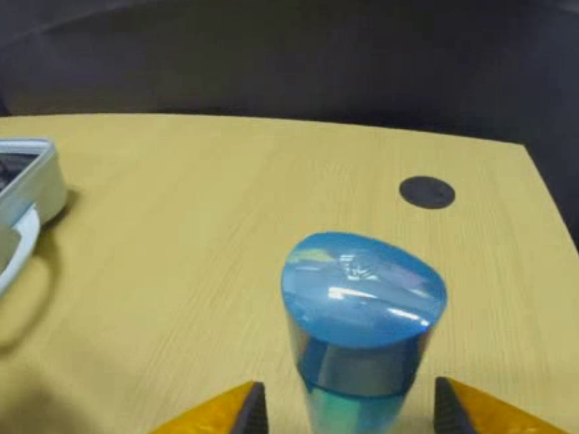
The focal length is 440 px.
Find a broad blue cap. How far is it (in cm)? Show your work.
Pixel: (364, 293)
Edges: (282, 272), (439, 317)
Size in pixels = √((439 - 282)² + (317 - 272)²) = 163 px
Real size ≈ 3.9 cm
Distance from the camera = focal length × real size / size in pixels = 440 × 3.9 / 163 = 10.5 cm
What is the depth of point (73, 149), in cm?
52.4
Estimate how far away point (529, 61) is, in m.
0.503
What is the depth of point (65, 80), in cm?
60.8
